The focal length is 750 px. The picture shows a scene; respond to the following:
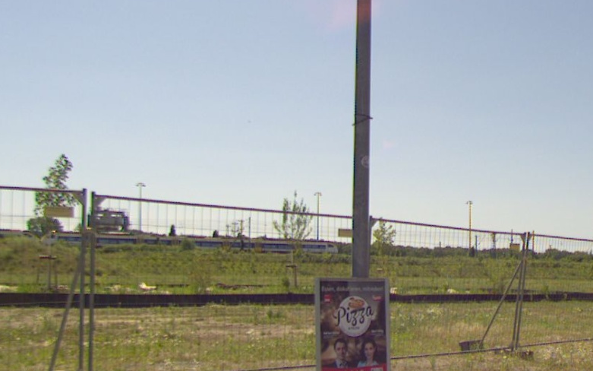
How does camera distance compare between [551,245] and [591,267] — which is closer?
[551,245]

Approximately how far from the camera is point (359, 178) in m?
6.07

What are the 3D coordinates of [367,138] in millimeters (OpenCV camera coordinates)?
(585, -361, 6100)

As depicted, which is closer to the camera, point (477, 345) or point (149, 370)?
point (149, 370)

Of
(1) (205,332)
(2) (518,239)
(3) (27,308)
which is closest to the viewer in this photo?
(2) (518,239)

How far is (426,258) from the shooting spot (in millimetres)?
10352

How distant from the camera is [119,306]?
1040 inches

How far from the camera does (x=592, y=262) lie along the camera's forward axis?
13076 mm

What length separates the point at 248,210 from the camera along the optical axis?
8.85 m

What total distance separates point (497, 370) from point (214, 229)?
4.51 meters

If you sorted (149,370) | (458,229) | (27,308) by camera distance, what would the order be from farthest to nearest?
(27,308) → (458,229) → (149,370)

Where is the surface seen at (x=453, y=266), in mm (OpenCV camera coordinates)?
(2294, 1114, 10763)

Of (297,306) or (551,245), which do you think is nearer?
(551,245)

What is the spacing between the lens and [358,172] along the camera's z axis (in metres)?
6.07

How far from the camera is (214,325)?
831 inches

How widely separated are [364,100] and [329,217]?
345cm

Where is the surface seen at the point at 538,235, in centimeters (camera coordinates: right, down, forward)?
(404, 77, 1214)

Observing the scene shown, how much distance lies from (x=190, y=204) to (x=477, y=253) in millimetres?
4708

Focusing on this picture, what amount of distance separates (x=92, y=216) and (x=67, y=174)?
92.9ft

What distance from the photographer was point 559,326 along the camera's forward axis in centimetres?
1903

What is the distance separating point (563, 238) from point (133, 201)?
7702mm

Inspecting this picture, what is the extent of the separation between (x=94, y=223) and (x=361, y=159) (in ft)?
10.5

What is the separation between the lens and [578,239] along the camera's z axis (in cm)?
1306
